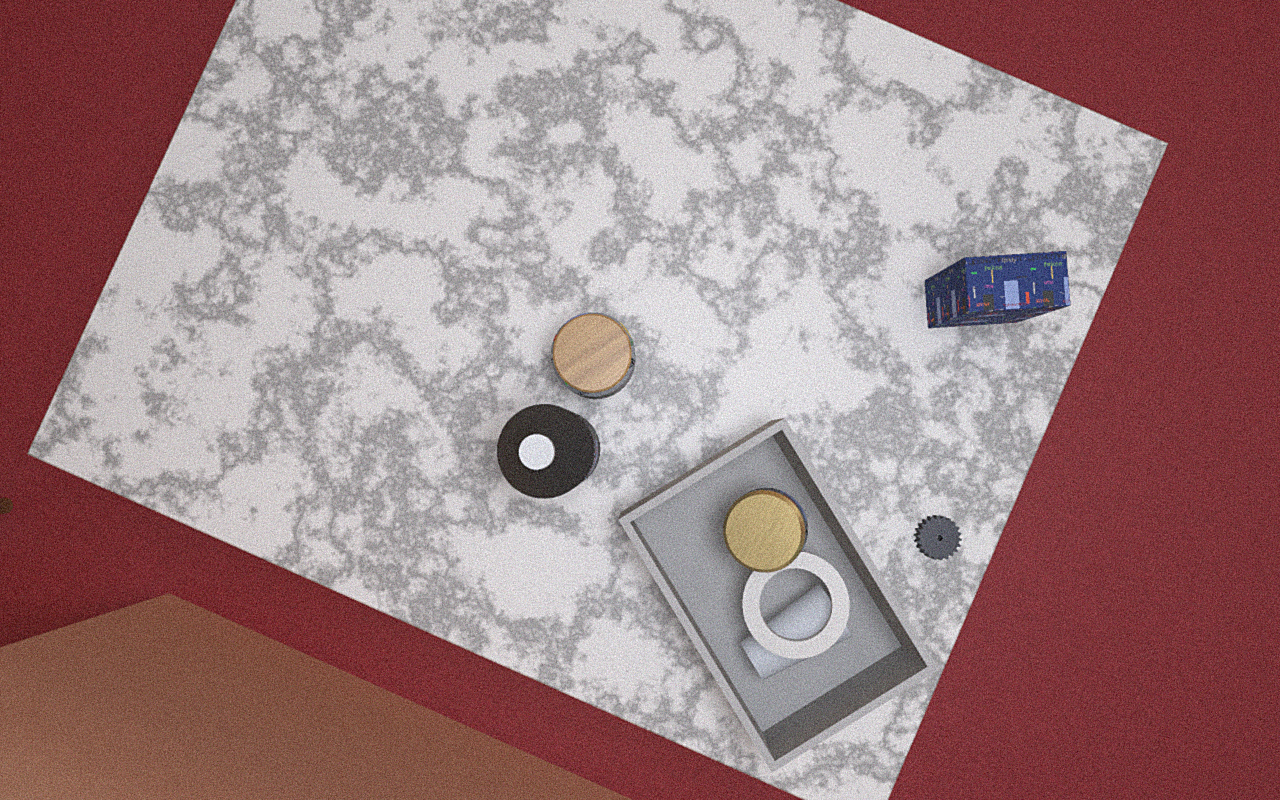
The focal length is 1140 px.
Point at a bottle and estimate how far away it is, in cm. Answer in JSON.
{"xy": [547, 450], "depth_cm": 97.6}
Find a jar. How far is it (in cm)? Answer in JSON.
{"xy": [593, 355], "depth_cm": 118.7}
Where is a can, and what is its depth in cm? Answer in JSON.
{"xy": [765, 530], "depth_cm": 116.4}
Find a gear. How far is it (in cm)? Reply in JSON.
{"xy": [943, 540], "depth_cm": 126.3}
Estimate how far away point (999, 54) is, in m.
2.003
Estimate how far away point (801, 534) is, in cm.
115.5
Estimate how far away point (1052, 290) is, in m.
1.130
